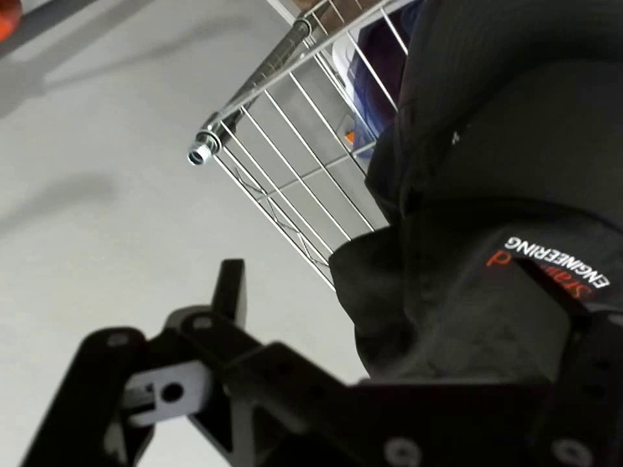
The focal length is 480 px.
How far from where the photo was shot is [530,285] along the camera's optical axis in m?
0.145

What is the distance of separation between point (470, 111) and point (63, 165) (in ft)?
1.998

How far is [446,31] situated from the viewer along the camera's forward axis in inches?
12.26

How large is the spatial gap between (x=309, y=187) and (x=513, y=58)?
23.0 cm

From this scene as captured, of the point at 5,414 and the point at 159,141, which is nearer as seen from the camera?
the point at 5,414

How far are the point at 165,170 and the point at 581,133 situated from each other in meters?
0.679

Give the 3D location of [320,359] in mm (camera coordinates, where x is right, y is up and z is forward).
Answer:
(15, -229, 865)

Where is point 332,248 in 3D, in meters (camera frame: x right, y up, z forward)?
(0.023, -0.016, 0.528)

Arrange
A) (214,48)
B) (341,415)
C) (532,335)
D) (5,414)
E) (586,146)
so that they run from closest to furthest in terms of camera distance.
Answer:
1. (341,415)
2. (532,335)
3. (586,146)
4. (5,414)
5. (214,48)

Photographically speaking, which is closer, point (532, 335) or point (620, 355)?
point (620, 355)

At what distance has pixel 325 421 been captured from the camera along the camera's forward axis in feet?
0.251

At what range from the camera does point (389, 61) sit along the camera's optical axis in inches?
15.19

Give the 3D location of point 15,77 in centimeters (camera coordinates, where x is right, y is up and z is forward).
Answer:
(-45.0, 23.8, 70.4)

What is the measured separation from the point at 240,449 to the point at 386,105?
347mm

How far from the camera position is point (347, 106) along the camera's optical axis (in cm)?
41.4

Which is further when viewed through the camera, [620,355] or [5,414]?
[5,414]

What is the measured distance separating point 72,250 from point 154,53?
0.444 metres

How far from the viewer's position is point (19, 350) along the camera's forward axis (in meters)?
0.571

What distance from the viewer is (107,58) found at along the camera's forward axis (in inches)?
32.57

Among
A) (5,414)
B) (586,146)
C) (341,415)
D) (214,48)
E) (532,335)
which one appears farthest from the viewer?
(214,48)

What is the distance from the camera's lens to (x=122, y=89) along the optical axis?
82.1cm

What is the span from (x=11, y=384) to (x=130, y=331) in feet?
1.856

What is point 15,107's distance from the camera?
0.686 m
